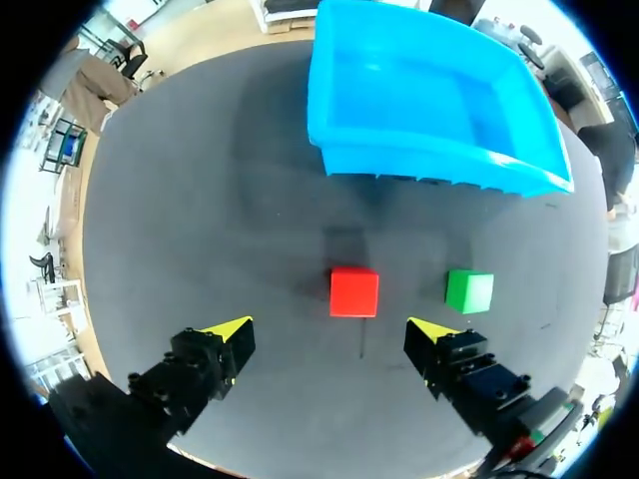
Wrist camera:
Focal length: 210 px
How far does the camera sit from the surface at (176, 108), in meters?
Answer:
0.162
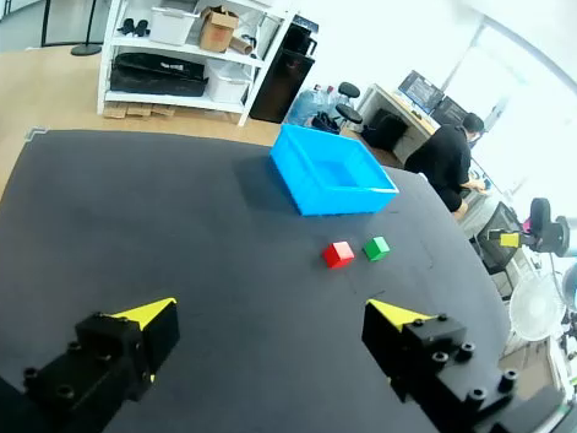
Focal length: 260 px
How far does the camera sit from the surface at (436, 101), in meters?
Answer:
2.270
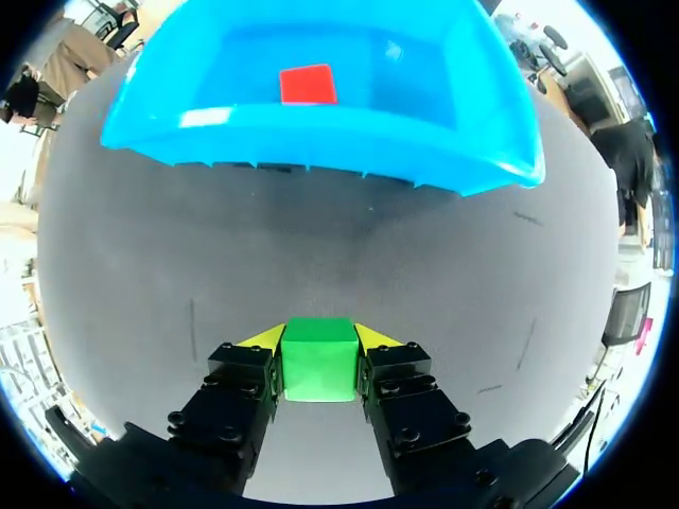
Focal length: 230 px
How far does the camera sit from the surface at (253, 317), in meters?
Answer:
0.140
